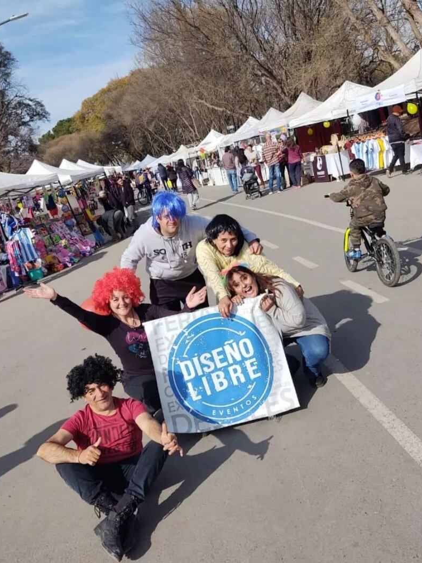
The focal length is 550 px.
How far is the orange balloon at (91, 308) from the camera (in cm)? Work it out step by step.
Edge pixels: (88, 297), (88, 329)
Physical span ≈ 24.9 cm
Span in pixels = 329 - 297 = 32 px
Depth = focal length × physical span / span in pixels = 550 × 24.9 / 32 = 428.0 cm
